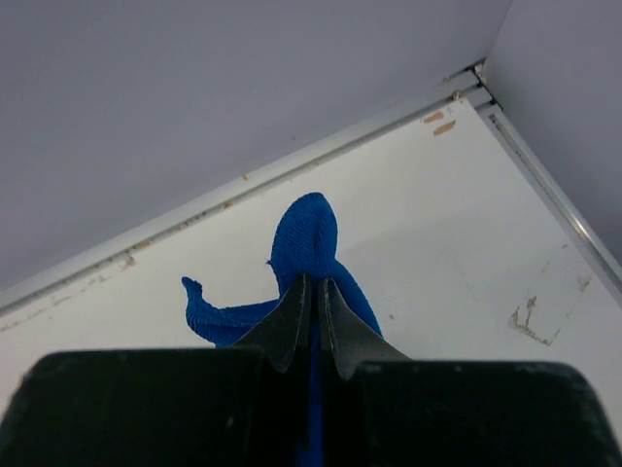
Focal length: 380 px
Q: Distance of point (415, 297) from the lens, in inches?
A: About 15.7 in.
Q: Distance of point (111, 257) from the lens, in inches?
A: About 17.2 in.
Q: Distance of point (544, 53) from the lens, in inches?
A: About 16.0 in.
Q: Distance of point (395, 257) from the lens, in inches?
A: About 16.2 in.
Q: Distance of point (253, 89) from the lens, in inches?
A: About 13.9 in.
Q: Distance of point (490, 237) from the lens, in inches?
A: About 16.2 in.
